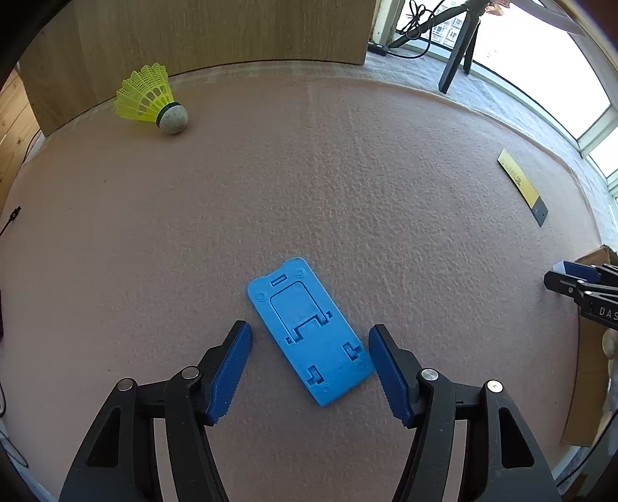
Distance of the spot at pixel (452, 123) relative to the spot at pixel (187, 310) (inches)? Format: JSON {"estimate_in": 12.8}
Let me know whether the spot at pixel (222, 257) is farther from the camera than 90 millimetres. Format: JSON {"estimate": true}
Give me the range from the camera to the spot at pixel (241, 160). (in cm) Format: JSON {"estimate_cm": 16.6}
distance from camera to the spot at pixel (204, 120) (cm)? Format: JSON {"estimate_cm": 17.9}
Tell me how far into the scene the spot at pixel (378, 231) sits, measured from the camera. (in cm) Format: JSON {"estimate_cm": 15.6}
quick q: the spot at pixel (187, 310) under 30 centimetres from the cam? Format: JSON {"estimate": true}
